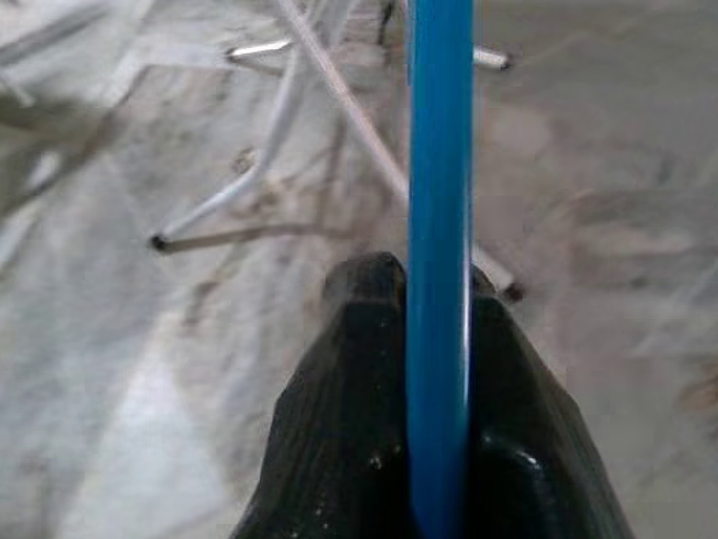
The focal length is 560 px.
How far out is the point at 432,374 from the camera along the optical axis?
6.1cm

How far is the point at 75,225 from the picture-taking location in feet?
3.15

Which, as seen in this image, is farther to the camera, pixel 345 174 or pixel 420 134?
pixel 345 174

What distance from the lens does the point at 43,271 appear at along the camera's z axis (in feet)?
3.00

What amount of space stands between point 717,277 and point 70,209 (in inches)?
43.39

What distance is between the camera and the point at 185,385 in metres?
0.82

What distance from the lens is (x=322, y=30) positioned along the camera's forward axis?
2.051ft

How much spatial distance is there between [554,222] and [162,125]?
0.77m

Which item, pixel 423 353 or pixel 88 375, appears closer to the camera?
pixel 423 353

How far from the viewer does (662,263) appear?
90.0 cm

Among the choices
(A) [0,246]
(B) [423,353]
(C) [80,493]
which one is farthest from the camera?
(A) [0,246]

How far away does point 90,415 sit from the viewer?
0.80 metres

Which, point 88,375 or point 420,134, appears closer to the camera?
point 420,134

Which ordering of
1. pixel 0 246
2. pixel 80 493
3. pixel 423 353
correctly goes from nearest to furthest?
pixel 423 353
pixel 80 493
pixel 0 246

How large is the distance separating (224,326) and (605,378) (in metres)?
0.58

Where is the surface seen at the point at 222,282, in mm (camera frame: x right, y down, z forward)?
(-223, 21, 898)

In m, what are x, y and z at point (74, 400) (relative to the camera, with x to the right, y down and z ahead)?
(-0.420, 0.193, 0.809)

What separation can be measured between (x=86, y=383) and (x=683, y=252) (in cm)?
96.3

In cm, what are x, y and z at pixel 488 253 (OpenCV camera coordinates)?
(21.3, -2.6, 91.0)

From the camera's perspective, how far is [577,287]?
880mm

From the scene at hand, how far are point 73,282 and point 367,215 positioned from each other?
1.654 ft

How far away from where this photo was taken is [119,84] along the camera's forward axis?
1.15 meters

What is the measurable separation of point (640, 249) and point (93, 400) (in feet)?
2.92
